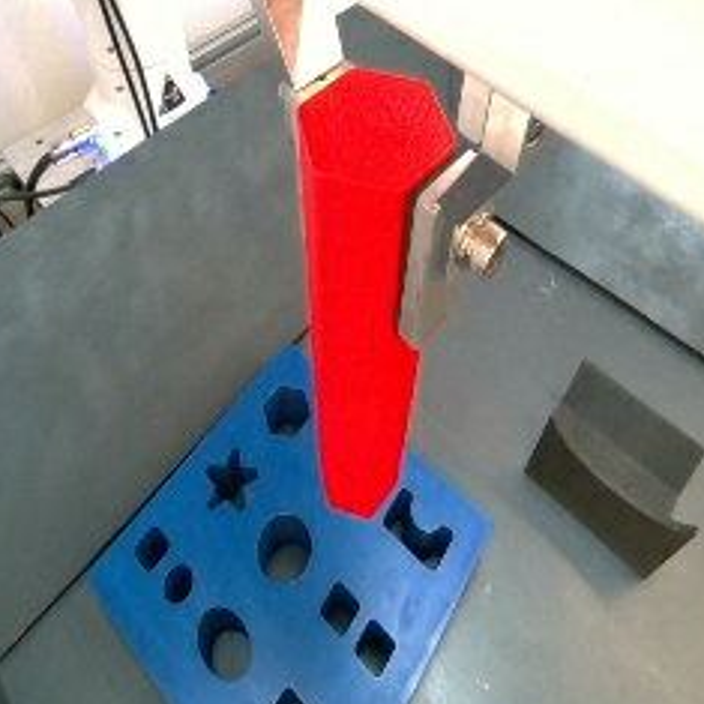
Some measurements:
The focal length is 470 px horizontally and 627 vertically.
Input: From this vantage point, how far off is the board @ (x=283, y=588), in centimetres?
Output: approx. 35.1 centimetres
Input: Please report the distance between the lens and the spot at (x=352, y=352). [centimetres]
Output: approx. 16.3 centimetres
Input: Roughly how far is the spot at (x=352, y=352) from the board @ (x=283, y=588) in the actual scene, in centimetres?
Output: approx. 23.6 centimetres
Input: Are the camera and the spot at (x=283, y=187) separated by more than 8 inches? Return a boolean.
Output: true
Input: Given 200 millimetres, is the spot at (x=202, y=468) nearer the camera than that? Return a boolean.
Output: false
